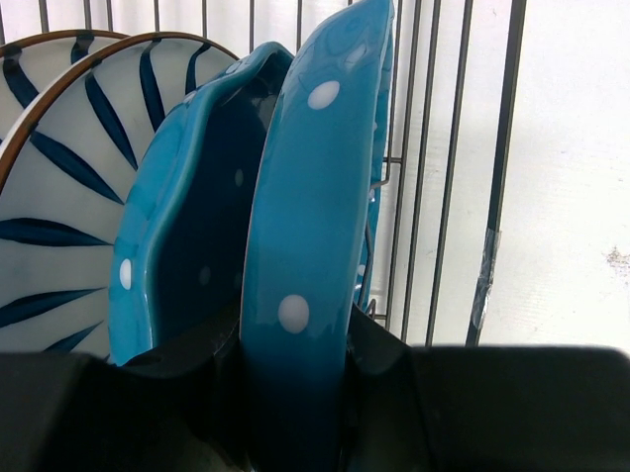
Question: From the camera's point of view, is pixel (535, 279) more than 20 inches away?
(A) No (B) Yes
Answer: A

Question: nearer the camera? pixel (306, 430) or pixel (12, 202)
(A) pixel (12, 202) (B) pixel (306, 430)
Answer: B

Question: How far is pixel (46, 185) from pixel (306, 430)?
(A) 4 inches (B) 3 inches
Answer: A

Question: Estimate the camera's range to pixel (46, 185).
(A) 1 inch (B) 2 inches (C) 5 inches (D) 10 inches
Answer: C

